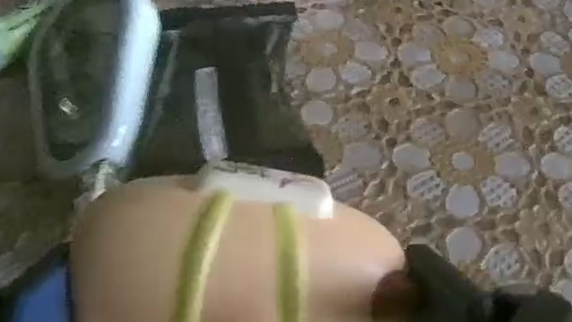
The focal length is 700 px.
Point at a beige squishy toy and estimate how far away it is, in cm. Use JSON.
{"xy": [223, 275], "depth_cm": 12.0}
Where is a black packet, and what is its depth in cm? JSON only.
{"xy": [233, 42], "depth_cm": 22.5}
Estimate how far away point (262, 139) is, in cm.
20.1
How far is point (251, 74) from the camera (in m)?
0.213
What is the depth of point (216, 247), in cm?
12.2
